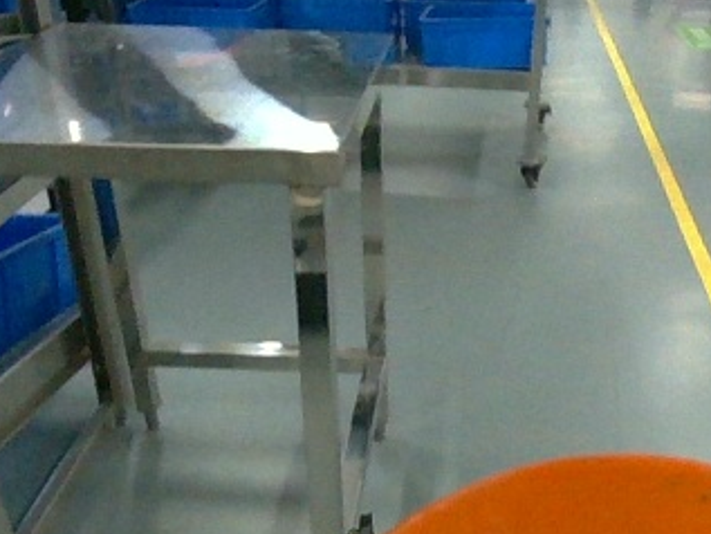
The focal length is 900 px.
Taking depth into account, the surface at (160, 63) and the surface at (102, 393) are 79 cm apart.
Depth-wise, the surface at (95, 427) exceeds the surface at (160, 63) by 46 cm.
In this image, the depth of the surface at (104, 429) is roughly 186 cm.
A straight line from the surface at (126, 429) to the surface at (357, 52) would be 96 cm long.
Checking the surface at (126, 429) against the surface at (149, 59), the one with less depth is the surface at (149, 59).
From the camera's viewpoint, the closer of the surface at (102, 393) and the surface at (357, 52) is the surface at (357, 52).
